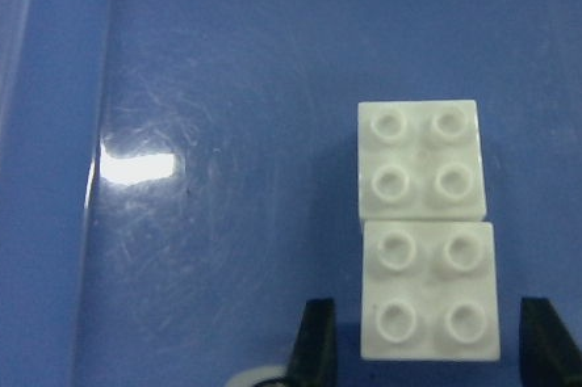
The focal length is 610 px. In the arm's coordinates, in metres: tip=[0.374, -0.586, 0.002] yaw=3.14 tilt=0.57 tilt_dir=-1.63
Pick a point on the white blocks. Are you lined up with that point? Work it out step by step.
White blocks: pixel (422, 230)
Spot straight below the gripper: (427, 333)
Offset right in the picture: about -0.002 m
Offset up in the picture: about 0.022 m
Picture right, in the arm's axes = (cos(yaw), sin(yaw)) = (cos(3.14), sin(3.14)) = (-1.000, 0.002)
Picture up, in the arm's axes = (-sin(yaw), cos(yaw)) = (-0.002, -1.000)
Move = offset right * picture right + offset up * picture up = -0.002 * (-1.000, 0.002) + 0.022 * (-0.002, -1.000) = (0.002, -0.022) m
New position = tip + move = (0.374, -0.586) + (0.002, -0.022) = (0.376, -0.608) m
Distance to move = sqrt(0.002^2 + (-0.022)^2) = 0.022 m
Lined up (within 0.02 m)? 0.022 >= 0.02, so no
